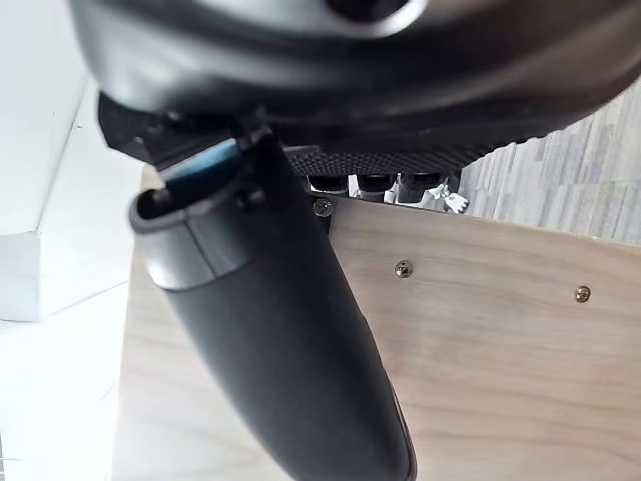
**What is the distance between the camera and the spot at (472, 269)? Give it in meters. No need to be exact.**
0.14 m

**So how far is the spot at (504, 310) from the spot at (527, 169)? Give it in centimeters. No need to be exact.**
110 cm

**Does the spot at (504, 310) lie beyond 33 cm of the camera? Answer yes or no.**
no

